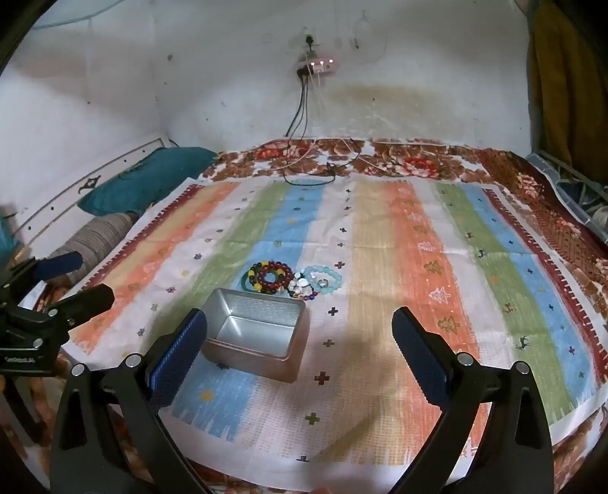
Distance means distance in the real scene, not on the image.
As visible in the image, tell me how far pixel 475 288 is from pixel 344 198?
44.8 cm

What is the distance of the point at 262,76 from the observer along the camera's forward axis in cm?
89.6

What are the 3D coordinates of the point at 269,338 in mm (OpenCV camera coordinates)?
(-51, 134, 329)

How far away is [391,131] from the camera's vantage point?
0.934 metres

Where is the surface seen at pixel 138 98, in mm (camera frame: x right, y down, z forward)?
(-965, -873, 895)

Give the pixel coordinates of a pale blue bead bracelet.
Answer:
[323,277]

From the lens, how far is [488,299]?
32.1 cm

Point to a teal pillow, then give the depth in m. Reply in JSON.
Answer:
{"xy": [148, 179], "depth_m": 0.802}

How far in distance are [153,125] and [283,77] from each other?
0.836 metres

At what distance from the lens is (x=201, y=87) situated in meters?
0.963

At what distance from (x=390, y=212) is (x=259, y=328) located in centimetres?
45.1

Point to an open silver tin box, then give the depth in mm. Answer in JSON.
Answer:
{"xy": [255, 334], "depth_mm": 336}

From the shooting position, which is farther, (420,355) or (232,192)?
(232,192)

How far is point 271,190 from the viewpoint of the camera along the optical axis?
2.560 feet

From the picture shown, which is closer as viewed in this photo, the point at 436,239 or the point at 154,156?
the point at 436,239

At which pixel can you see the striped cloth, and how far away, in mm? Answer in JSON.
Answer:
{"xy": [380, 266], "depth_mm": 431}

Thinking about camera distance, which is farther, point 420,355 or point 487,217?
point 487,217

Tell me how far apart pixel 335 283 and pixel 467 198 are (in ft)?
1.890

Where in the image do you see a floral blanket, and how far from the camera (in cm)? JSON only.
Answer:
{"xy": [380, 160], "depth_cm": 87.3}

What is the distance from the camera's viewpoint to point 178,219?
0.700 m

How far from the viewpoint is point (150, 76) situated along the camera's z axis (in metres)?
0.911

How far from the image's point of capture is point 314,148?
102.1 cm

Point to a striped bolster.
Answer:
[95,236]
